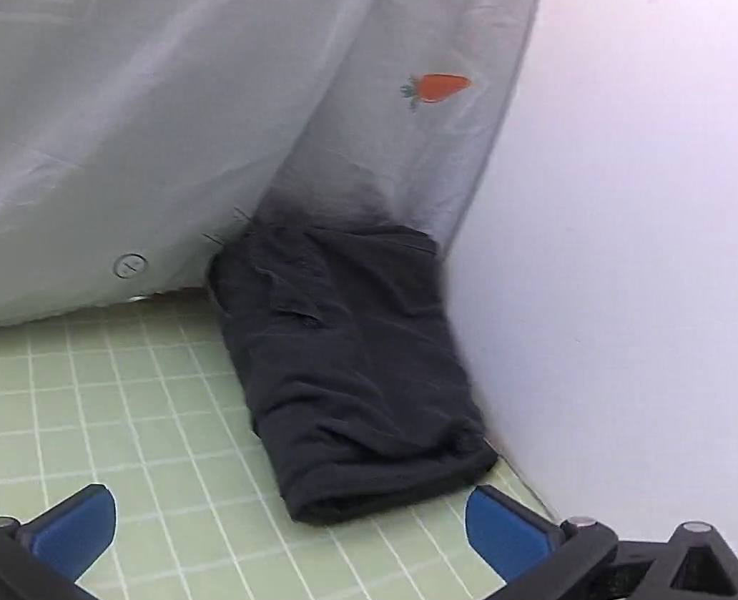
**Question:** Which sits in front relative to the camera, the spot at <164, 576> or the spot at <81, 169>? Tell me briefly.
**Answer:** The spot at <164, 576>.

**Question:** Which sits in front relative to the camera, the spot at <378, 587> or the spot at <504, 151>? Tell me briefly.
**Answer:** The spot at <378, 587>.

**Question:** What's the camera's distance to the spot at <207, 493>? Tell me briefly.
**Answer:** Depth: 13 in.

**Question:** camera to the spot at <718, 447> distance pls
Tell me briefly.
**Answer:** Maybe 12 in.

